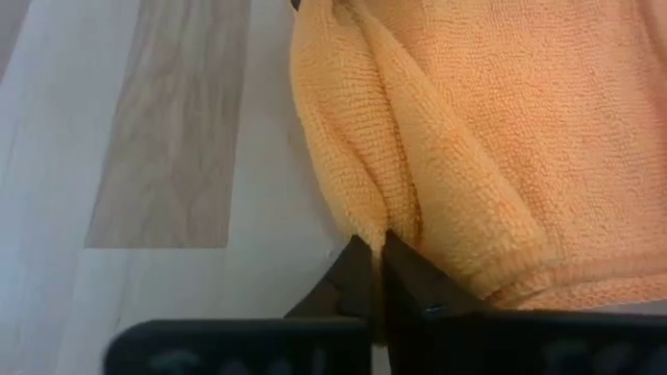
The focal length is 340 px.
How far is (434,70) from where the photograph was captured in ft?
0.403

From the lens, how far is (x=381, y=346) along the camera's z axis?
92mm

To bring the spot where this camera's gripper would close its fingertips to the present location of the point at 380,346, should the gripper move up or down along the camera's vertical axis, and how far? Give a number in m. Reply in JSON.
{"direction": "down", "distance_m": 0.024}

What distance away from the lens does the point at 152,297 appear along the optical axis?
94 millimetres

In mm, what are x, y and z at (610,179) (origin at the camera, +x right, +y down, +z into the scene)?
(95, -3, 115)

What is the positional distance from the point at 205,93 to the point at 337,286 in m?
0.080

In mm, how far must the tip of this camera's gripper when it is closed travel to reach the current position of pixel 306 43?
72

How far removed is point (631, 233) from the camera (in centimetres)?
10.9

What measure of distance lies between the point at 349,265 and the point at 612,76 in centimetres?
12.5

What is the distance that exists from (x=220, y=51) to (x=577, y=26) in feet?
0.442

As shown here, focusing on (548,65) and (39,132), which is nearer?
(39,132)

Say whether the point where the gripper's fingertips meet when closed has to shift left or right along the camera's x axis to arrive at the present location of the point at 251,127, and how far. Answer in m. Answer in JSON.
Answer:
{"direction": "left", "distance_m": 0.037}

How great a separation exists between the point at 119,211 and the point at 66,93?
0.148ft

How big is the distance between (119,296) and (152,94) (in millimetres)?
64

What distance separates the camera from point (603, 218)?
11.0cm

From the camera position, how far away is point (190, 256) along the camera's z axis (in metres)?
0.097

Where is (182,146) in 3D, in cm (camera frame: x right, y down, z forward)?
(-4.8, -1.4, 10.7)

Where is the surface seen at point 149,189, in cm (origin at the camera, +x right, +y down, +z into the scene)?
(-5.6, 0.0, 10.2)

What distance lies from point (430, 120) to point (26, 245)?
12.4 cm

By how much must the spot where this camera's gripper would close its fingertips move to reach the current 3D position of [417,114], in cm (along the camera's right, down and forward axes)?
(1.6, -4.3, 0.0)

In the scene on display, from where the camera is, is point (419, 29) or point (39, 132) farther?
point (419, 29)

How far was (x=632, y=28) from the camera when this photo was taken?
5.07 inches

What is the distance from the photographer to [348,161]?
0.107m

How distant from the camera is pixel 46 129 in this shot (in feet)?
0.340
